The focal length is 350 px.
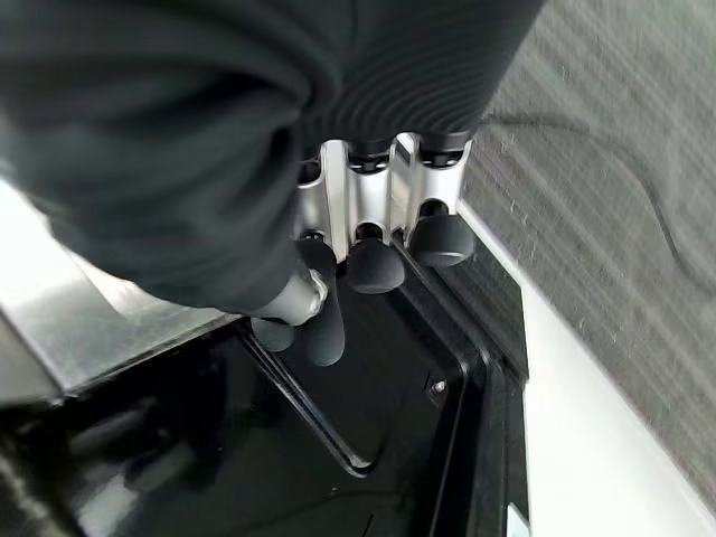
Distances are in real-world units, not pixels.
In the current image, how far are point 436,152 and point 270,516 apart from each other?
0.475 feet

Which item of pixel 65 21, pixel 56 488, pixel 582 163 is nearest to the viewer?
pixel 65 21

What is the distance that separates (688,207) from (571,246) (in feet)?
0.461

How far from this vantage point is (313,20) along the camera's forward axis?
0.052 metres

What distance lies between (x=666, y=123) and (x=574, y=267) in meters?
0.214

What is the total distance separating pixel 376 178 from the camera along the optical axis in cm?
13.1

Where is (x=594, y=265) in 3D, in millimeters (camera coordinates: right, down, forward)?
(382, -31, 536)

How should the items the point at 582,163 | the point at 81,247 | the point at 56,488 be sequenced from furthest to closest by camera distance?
1. the point at 582,163
2. the point at 56,488
3. the point at 81,247

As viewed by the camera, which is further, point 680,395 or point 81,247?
point 680,395

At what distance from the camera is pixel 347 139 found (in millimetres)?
80

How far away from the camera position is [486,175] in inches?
22.31

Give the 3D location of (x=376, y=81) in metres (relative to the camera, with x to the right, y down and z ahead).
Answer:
(0.007, -0.038, 0.066)

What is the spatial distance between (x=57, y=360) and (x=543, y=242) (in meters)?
0.611

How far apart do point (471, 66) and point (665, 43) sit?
58.5cm

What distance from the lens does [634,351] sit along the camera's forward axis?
54.2 cm

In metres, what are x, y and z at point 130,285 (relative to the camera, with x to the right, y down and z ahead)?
(-0.073, 0.000, 0.123)

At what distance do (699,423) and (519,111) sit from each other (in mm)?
539

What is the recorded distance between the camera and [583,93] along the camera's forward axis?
0.482 meters

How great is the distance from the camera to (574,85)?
0.485m

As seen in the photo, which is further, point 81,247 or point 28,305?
point 28,305

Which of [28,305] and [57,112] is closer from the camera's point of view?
[57,112]

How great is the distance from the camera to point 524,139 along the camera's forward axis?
1.735ft

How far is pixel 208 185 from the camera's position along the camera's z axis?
52 millimetres
